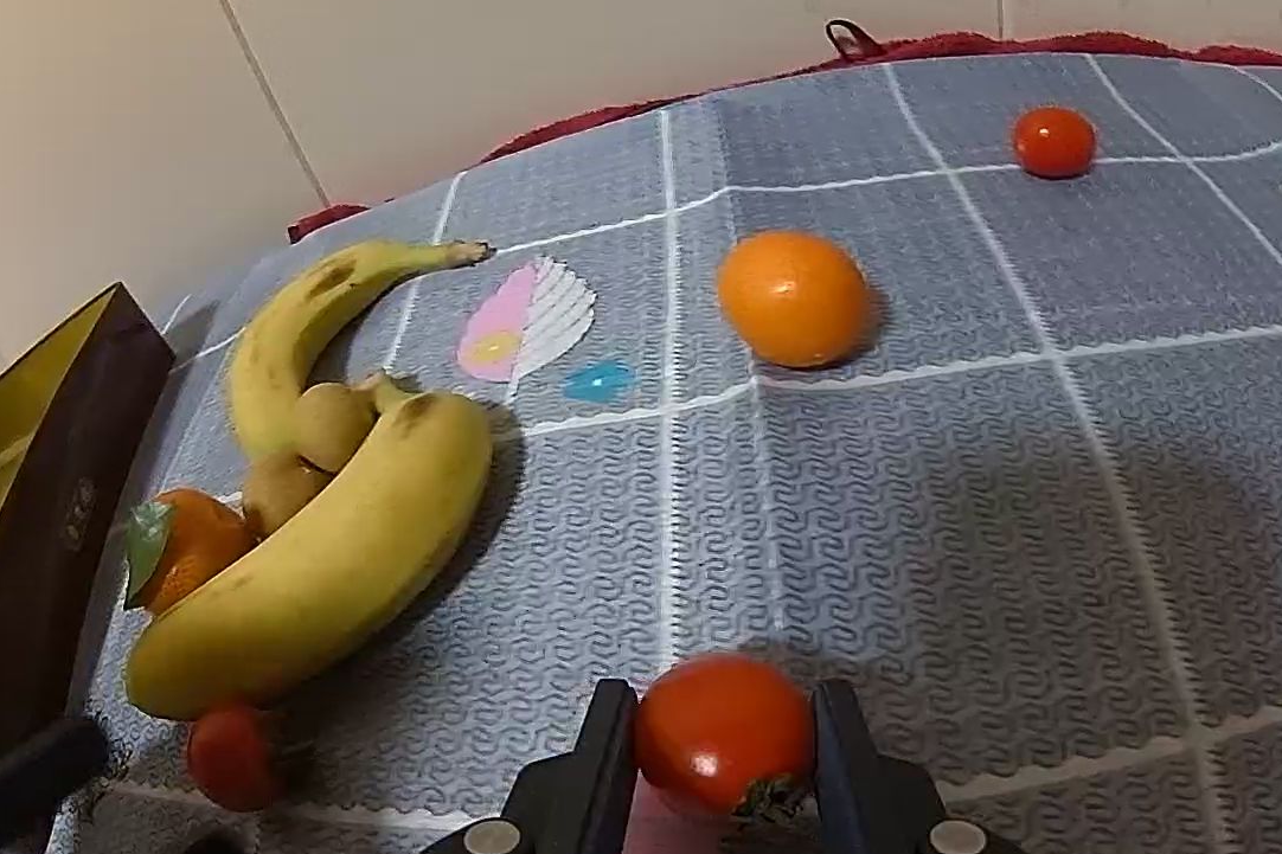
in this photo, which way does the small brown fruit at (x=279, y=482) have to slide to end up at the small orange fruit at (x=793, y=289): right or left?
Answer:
right
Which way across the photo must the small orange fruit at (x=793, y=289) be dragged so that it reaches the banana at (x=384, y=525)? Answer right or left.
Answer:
left
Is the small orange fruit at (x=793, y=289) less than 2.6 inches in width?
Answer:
yes
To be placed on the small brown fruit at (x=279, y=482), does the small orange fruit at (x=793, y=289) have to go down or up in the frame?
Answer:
down
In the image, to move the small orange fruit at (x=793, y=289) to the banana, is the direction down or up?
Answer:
down
